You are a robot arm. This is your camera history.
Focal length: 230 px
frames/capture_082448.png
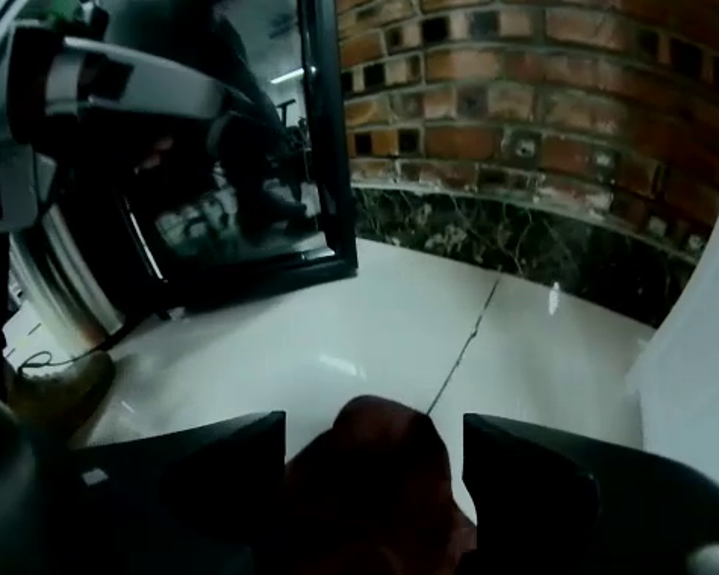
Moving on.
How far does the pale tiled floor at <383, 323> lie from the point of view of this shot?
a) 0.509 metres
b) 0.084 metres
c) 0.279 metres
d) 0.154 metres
c)
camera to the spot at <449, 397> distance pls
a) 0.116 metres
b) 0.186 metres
b)
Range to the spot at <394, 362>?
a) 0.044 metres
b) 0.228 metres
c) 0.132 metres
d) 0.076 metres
b)
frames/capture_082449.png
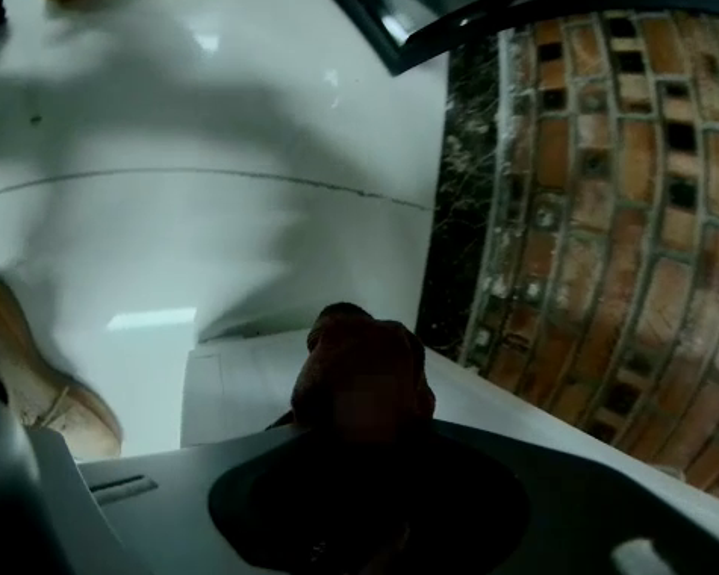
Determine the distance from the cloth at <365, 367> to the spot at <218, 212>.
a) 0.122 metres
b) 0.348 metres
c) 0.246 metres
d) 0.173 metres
c)
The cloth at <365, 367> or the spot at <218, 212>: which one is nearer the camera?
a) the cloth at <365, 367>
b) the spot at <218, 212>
a)
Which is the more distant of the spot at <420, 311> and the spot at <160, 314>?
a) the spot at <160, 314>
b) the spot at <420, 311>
b)
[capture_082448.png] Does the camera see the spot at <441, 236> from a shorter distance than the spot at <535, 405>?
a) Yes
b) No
b)
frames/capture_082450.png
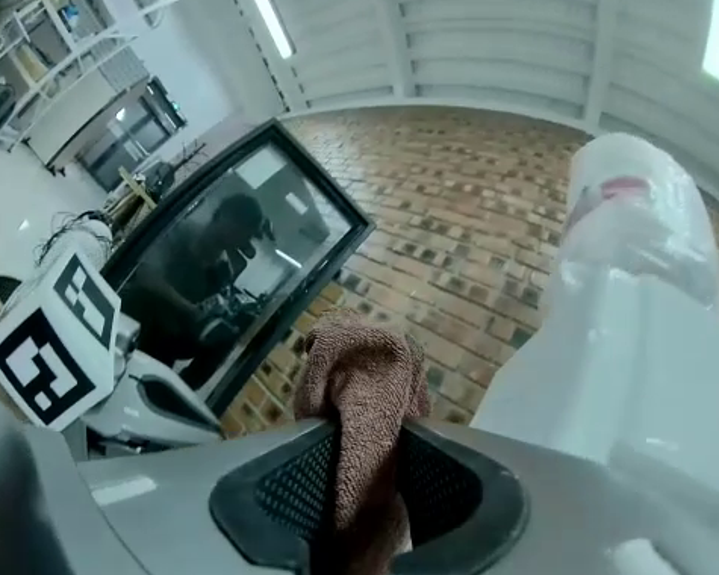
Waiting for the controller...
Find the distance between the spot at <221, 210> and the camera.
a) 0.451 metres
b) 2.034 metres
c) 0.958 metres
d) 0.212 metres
a)
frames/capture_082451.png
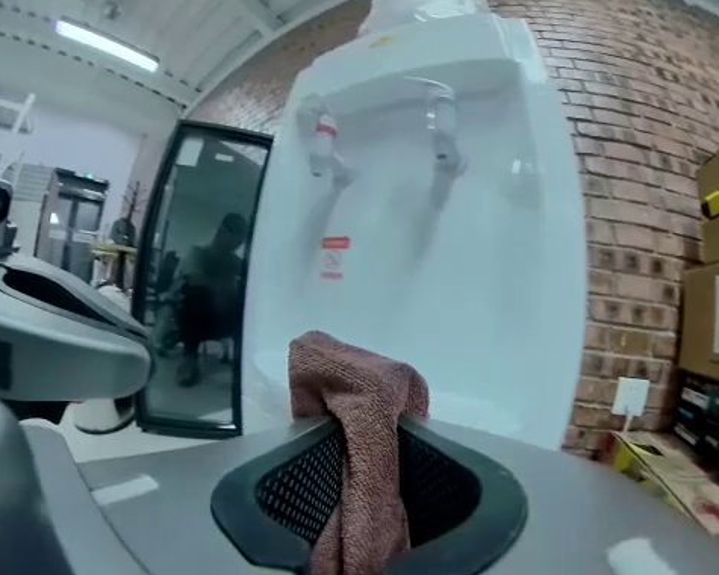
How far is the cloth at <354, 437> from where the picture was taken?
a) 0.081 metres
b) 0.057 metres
a)
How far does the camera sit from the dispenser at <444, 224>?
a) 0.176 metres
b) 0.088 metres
a)
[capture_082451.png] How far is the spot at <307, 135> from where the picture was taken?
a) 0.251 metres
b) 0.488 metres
a)
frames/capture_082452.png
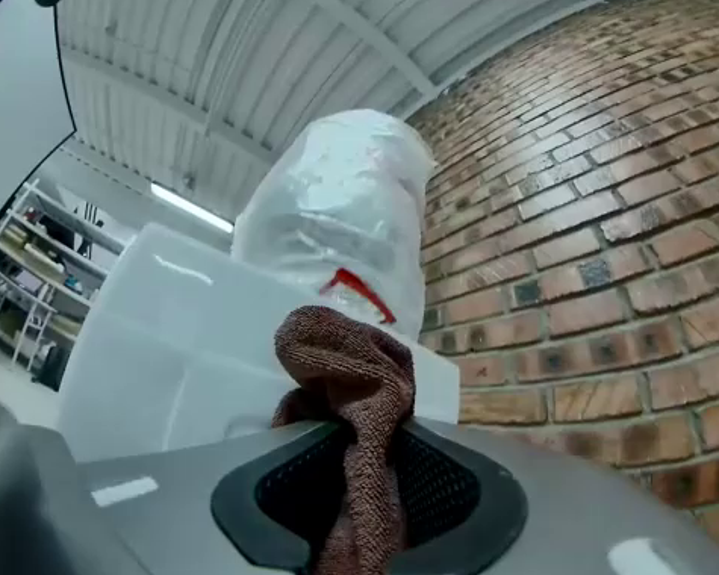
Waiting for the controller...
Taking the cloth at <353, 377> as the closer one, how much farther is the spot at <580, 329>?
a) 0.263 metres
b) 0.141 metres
b)
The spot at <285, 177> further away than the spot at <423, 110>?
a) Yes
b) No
b)
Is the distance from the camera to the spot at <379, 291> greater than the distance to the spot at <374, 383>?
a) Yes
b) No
a)
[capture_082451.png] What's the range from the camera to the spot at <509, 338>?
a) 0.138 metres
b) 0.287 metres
a)
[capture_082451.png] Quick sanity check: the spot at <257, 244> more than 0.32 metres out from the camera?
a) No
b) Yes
a)
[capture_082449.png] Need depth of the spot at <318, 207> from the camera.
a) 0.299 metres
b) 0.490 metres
a)
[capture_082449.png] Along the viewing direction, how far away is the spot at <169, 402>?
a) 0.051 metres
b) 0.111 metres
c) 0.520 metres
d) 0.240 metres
d)
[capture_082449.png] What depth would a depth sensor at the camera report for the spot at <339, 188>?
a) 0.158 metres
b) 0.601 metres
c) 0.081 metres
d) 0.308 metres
d)
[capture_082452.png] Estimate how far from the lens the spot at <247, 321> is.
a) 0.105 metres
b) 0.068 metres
a)
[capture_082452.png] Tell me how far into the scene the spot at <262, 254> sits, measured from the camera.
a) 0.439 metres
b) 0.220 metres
b)
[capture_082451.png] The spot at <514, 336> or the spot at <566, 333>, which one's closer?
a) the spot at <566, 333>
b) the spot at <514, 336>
a)
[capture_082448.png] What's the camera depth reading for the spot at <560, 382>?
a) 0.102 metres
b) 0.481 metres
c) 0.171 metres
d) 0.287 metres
c)
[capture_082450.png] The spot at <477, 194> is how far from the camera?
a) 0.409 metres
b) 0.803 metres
b)
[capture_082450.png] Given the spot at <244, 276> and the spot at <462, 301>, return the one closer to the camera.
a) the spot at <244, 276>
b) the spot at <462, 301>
a)
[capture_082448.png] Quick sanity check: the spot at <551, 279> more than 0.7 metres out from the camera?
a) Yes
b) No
b)
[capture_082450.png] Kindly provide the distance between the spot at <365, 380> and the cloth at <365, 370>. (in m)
0.005 metres.
